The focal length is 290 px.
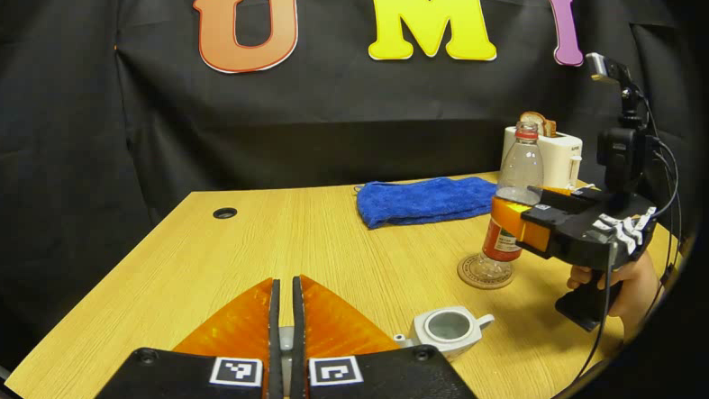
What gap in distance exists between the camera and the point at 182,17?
21.25 inches

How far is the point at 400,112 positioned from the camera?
666mm

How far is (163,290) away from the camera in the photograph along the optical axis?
0.311 m

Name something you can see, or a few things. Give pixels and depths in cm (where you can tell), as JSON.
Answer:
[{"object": "white teapot", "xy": [447, 329]}, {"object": "teapot lid", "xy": [280, 342]}, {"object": "coaster", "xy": [481, 275], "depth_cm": 37.4}, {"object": "wooden table", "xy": [184, 284], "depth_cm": 33.3}, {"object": "blue towel", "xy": [427, 201], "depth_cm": 56.9}]

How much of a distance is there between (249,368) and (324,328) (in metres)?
0.039

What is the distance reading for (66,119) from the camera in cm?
41.1

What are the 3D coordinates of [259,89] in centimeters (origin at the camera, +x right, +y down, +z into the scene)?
(-22.5, -30.6, 63.0)

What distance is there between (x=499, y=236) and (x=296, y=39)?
647mm

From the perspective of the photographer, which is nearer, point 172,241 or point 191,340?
point 191,340

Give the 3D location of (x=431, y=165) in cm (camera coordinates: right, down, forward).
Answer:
(20.4, -9.6, 73.7)

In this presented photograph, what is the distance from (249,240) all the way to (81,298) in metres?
0.602

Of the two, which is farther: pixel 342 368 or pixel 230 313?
pixel 230 313

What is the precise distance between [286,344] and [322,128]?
638 mm

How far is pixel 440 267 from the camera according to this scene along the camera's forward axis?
0.413 m

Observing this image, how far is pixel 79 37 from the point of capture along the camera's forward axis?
0.369 m

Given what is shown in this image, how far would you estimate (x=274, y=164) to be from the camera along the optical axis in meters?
0.715

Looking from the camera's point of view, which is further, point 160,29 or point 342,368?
point 160,29

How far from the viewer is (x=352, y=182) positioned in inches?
29.44
